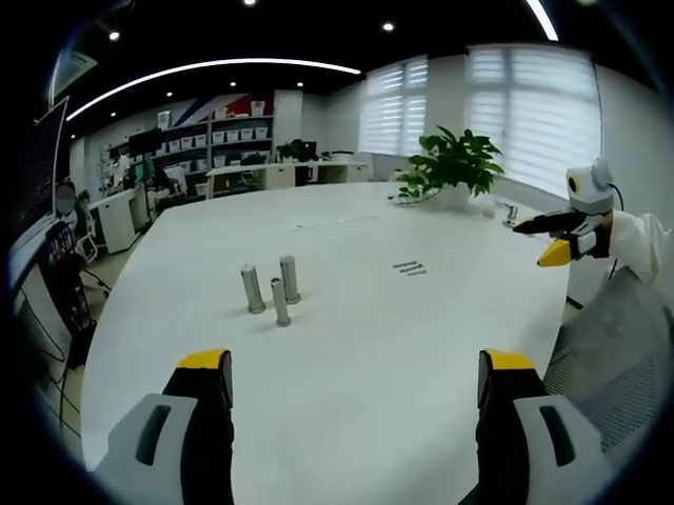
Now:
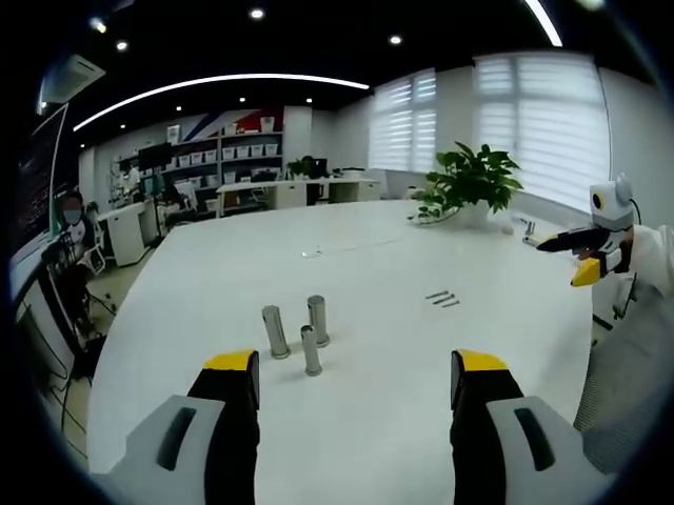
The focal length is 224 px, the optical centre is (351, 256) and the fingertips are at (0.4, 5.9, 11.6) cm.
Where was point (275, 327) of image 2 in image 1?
[252, 284]
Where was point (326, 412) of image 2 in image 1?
[293, 357]
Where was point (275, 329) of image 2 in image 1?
[252, 286]
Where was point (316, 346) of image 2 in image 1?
[285, 300]
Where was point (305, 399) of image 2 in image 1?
[276, 346]
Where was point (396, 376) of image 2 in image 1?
[358, 329]
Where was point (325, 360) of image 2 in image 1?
[295, 314]
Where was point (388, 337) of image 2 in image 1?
[354, 297]
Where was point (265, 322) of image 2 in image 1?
[243, 279]
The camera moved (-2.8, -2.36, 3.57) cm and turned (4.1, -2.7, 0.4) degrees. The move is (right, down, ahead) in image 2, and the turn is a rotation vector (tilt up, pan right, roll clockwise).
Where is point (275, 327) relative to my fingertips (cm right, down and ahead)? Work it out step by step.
Same point in image 1: (252, 284)
Lens distortion: too large to triangulate
Depth: about 22.0 cm
Right of the camera: about -8.1 cm
Down from the camera: about 7.5 cm
Offset = (right, down, depth) - fingertips = (-8.1, 7.5, 22.0) - (0.4, 5.9, 11.6) = (-8.5, 1.6, 10.4) cm
Would closing now pinch that exact spot? no
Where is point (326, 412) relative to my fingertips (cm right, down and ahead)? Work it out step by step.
Same point in image 1: (293, 357)
Lens distortion: too large to triangulate
Depth: about 17.2 cm
Right of the camera: about -2.3 cm
Down from the camera: about 14.6 cm
Offset = (right, down, depth) - fingertips = (-2.3, 14.6, 17.2) - (0.4, 5.9, 11.6) = (-2.7, 8.7, 5.6) cm
Would closing now pinch that exact spot? no
